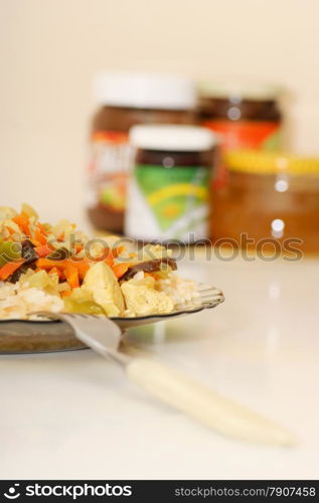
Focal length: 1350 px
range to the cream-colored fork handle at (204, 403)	60.7cm
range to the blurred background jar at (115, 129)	104.4cm
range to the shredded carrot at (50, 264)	71.2cm
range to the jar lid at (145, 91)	103.4cm
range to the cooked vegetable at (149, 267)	73.3cm
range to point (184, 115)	107.3cm
